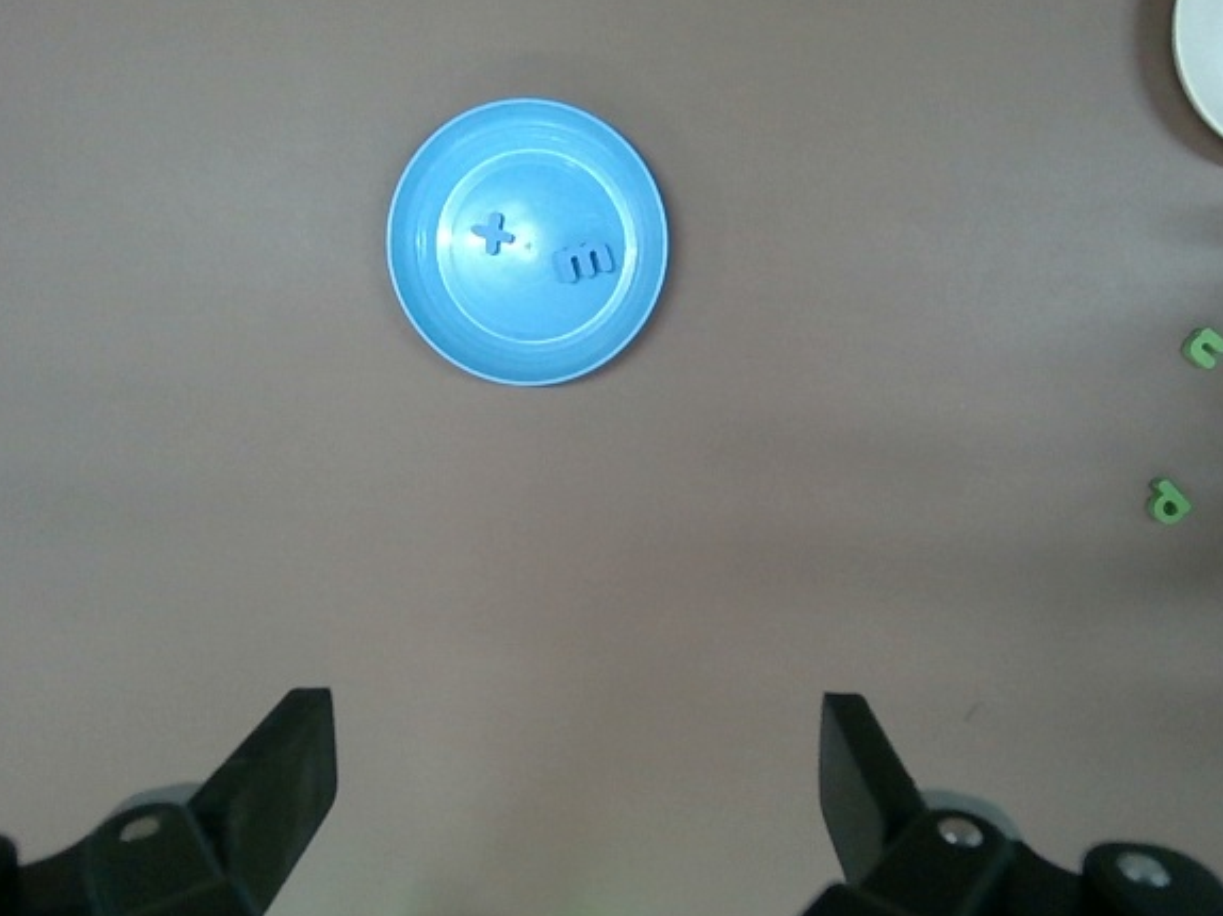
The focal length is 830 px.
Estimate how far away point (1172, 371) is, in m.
0.614
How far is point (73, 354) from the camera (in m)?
0.621
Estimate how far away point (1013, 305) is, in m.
0.609
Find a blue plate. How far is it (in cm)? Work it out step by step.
Location: (529, 237)
Endpoints: (527, 101), (527, 384)
Apparent span = 384 - 101 = 283 px
Actual span ≈ 19.7 cm
Depth = focal length × actual span / apparent span = 830 × 19.7 / 283 = 57.8 cm
